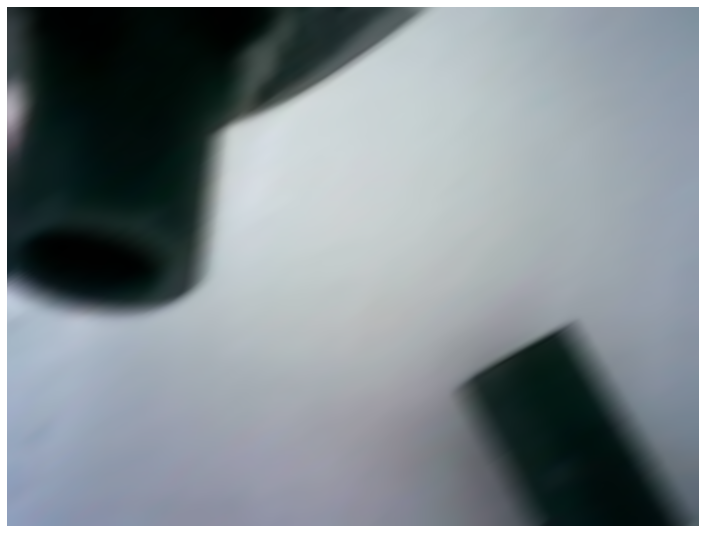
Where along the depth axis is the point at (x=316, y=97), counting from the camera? approx. 0.176 metres
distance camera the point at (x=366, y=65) approx. 0.175 metres
